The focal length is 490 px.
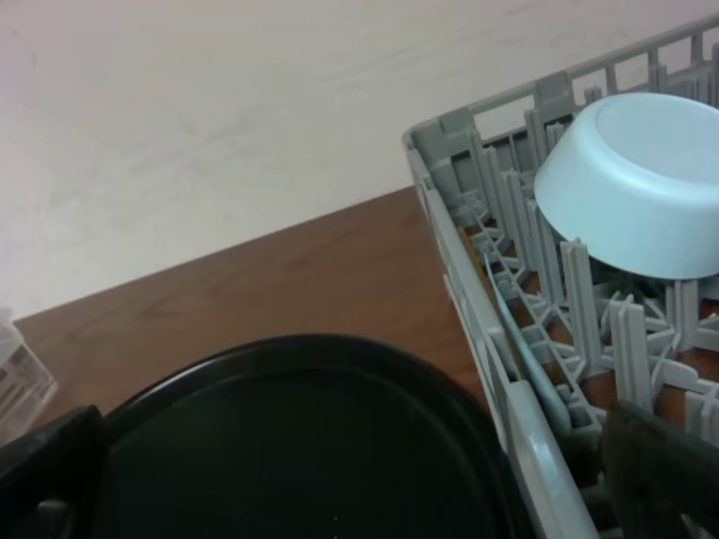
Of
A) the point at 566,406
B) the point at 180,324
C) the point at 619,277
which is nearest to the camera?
the point at 566,406

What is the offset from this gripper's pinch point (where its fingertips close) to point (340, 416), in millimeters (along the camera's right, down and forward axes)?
(-11, 65, 233)

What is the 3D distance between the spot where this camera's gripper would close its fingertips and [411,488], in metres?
0.194

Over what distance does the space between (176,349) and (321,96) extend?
320mm

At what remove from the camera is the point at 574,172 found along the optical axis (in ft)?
0.846

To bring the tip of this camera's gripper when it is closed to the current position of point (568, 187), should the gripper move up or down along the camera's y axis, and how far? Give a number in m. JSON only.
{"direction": "up", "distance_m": 0.079}

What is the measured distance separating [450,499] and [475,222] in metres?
0.276

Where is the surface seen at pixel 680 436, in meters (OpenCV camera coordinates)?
(0.052, 0.027, 0.078)

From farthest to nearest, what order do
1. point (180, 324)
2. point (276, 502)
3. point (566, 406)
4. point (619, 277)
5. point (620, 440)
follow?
point (180, 324)
point (619, 277)
point (276, 502)
point (566, 406)
point (620, 440)

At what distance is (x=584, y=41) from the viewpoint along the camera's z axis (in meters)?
0.530

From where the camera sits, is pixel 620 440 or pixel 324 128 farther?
pixel 324 128

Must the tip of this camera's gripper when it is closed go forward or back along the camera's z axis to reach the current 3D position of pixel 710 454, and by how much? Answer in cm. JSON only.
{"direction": "back", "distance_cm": 2.3}

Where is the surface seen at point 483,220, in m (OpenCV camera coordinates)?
(0.117, -0.046, 0.460)

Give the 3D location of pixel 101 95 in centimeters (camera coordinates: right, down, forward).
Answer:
(-29.8, -20.2, 55.3)

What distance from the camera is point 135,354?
50.5 cm

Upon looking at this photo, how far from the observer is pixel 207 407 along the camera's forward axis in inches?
15.13

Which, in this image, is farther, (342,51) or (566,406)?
(342,51)

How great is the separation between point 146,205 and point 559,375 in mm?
540

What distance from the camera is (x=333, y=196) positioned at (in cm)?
61.9

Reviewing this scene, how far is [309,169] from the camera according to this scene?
1.971ft

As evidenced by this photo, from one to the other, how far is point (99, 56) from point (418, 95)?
14.15 inches

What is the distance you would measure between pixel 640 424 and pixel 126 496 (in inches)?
13.90

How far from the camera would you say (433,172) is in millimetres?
477

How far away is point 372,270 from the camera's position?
0.482m

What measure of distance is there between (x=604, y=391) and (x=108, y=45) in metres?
0.578

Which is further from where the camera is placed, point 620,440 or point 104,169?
point 104,169

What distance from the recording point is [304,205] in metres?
0.626
